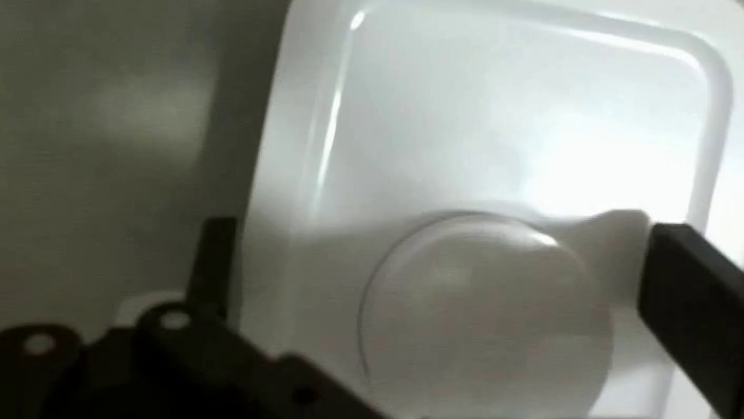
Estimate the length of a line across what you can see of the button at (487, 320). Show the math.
Real span ≈ 5.4 cm
Edge pixels: (357, 320), (610, 320)
Span in the image = 610 − 357 = 253 px
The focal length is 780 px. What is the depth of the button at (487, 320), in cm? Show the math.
Depth = focal length × real span / span in the image = 780 × 5.4 / 253 = 16.6 cm
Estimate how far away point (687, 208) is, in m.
0.17
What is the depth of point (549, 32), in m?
0.17
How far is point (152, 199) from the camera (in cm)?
19.5
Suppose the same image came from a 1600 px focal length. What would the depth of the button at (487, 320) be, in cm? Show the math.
Depth = focal length × real span / span in the image = 1600 × 5.4 / 253 = 34.2 cm
